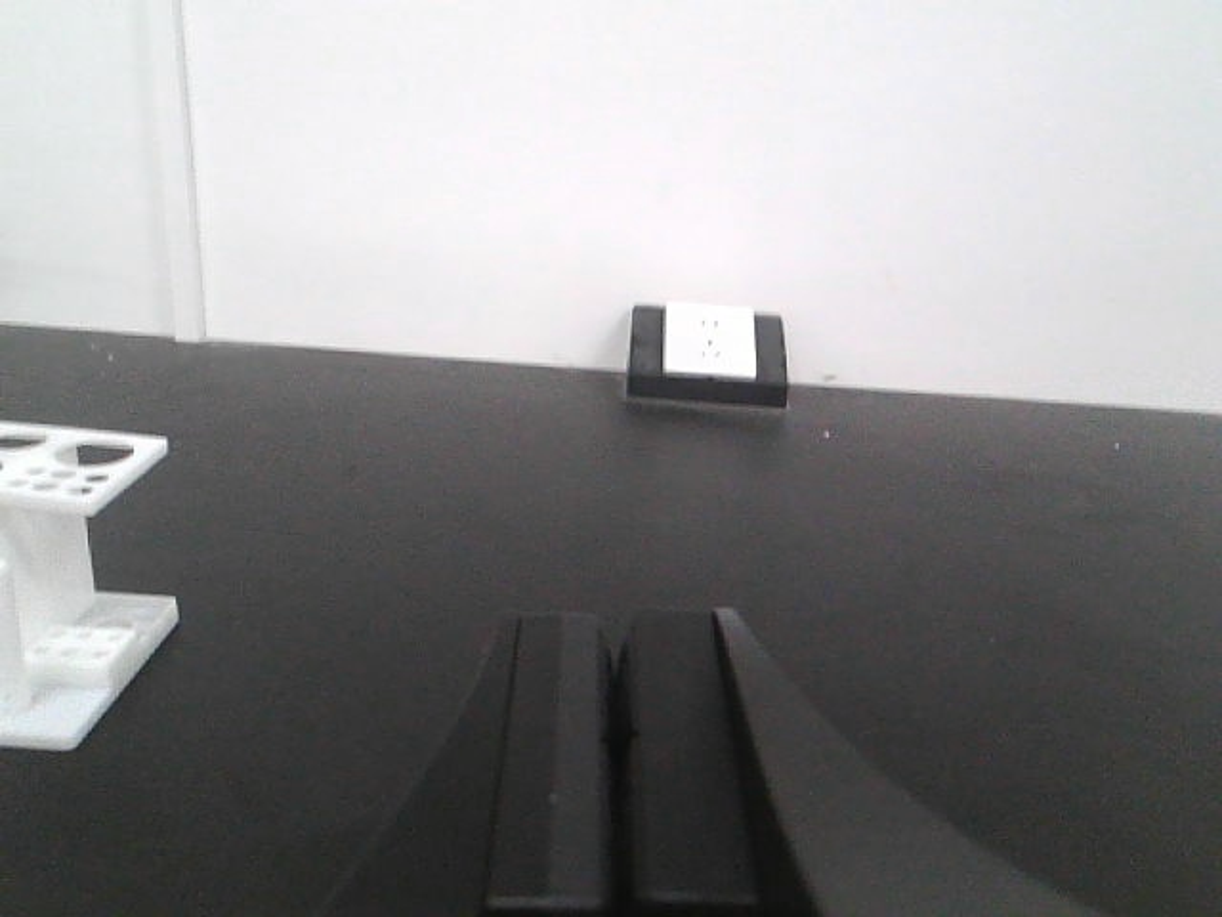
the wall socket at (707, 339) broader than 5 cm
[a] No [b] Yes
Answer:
b
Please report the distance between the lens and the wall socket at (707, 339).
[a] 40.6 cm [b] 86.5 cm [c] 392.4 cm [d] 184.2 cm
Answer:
b
